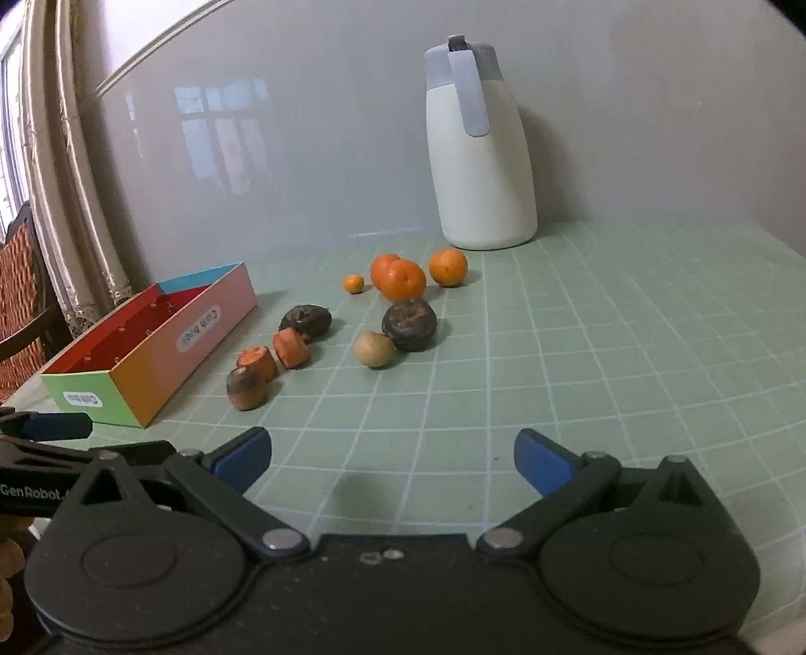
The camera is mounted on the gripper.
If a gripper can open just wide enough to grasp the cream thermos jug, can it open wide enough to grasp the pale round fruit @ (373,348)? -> Yes.
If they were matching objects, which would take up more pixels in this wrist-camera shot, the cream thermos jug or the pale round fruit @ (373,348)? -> The pale round fruit.
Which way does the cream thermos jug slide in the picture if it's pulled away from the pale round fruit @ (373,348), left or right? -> Right.
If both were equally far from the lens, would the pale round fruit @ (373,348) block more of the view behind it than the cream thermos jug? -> No.
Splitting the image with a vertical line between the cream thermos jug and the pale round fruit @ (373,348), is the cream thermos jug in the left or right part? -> Right.
